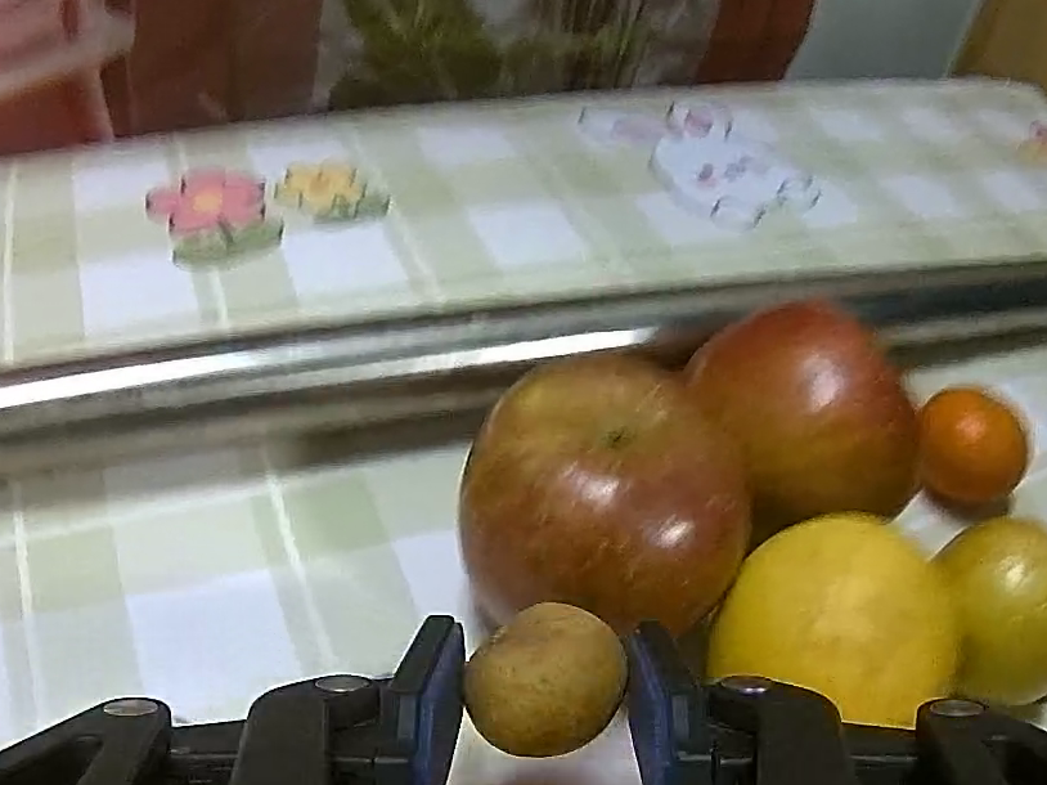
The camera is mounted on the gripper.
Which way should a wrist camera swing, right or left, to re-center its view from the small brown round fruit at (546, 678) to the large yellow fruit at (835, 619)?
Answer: right
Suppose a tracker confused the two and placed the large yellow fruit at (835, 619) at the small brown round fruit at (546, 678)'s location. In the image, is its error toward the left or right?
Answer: left
